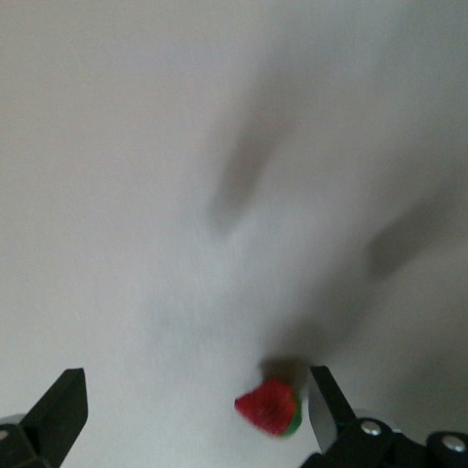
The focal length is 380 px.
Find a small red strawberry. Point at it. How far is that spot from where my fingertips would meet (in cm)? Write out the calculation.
Where the fingertips would meet: at (197, 372), depth ≈ 16.4 cm
Small red strawberry: at (271, 407), depth ≈ 20.4 cm
Forward = object depth − fingertip depth = 20.4 − 16.4 = 4.0 cm
Right of the fingertips ≈ 3.7 cm
Down from the fingertips ≈ 3.4 cm
Total distance = √(forward² + right² + down²) = √(4.0² + 3.7² + 3.4²) = 6.4 cm
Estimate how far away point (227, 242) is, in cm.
19.1
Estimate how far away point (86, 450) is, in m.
0.306
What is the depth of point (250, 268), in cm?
19.4
